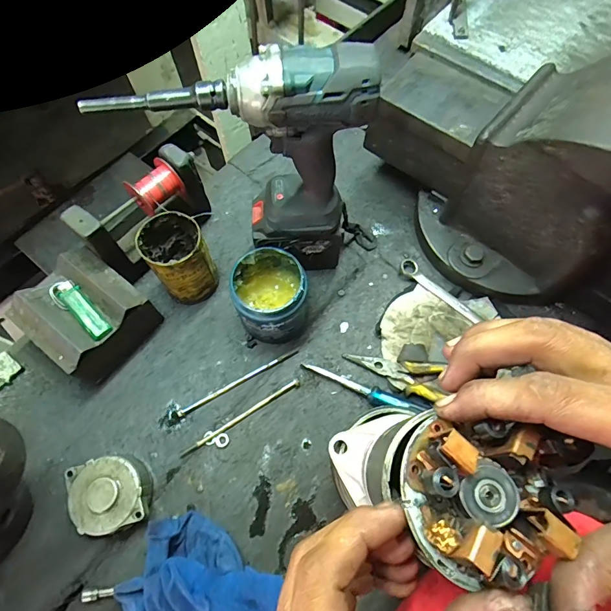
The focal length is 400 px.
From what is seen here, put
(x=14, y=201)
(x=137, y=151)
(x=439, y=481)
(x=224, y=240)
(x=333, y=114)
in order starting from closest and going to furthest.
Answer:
(x=439, y=481)
(x=333, y=114)
(x=224, y=240)
(x=137, y=151)
(x=14, y=201)

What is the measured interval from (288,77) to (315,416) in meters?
0.372

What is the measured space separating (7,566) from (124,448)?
0.168 meters

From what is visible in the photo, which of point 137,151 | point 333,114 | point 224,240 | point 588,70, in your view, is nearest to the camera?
point 333,114

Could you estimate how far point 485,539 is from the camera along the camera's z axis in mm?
155

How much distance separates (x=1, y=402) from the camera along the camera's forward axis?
0.502m

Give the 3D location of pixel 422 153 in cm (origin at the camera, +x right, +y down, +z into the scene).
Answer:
(15.6, -20.4, 52.9)

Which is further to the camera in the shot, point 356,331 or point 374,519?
point 356,331

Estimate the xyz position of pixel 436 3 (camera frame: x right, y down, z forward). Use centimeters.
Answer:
(24.4, -56.2, 73.5)

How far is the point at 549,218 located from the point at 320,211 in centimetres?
26.0

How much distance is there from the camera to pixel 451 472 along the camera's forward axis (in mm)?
166

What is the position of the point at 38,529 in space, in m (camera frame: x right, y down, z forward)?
(-0.304, 0.254, 0.450)

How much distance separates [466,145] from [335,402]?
349 mm

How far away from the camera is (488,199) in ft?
1.581

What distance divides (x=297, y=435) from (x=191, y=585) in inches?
7.22

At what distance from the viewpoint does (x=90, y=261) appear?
490 millimetres

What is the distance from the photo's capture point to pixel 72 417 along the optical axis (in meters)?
0.500

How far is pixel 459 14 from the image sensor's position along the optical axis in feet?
2.441

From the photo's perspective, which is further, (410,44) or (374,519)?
(410,44)

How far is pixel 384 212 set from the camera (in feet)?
2.031

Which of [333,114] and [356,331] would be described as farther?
[356,331]

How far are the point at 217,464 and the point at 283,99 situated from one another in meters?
0.402

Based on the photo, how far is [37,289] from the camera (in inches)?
18.43
